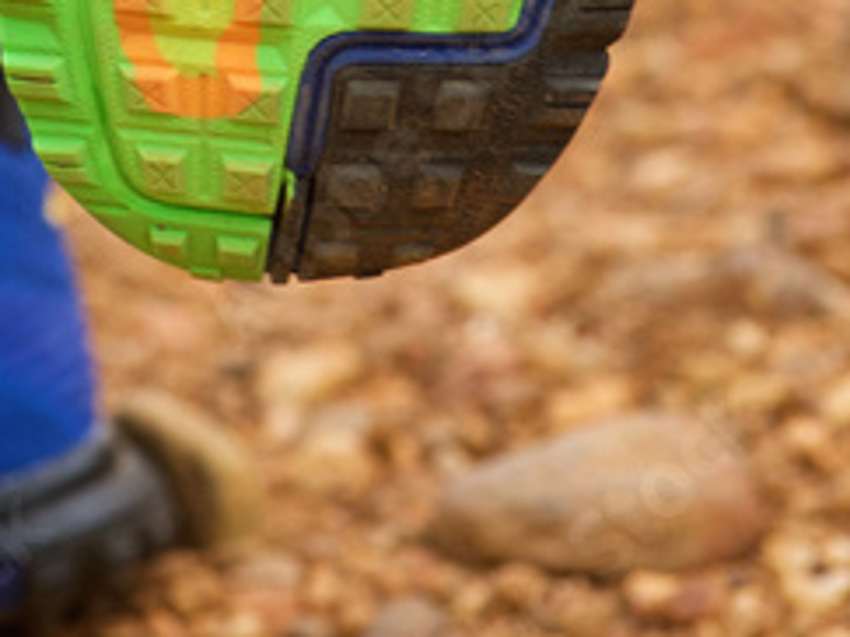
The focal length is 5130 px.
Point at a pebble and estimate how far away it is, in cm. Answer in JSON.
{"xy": [606, 502], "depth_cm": 100.5}
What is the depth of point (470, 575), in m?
1.012
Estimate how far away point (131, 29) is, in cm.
76.3
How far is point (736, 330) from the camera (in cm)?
107.6
